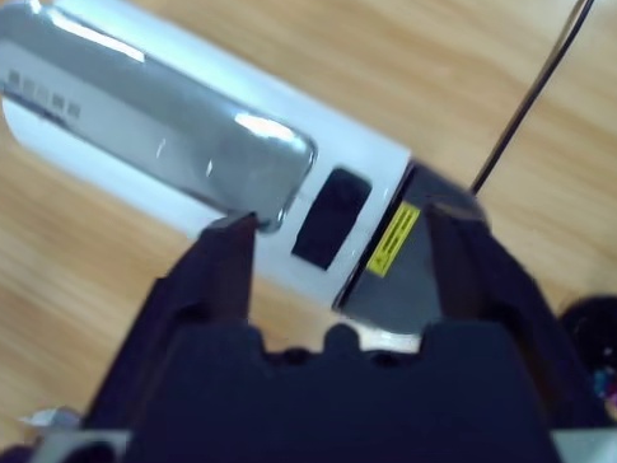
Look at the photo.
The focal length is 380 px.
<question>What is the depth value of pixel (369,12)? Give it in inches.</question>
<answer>15.4 in.</answer>
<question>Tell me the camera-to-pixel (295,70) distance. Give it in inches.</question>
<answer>15.7 in.</answer>
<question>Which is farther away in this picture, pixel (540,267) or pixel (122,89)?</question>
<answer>Pixel (540,267).</answer>
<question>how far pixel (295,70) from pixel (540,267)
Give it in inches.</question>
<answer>12.8 in.</answer>
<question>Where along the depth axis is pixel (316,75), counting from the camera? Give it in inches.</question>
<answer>15.6 in.</answer>
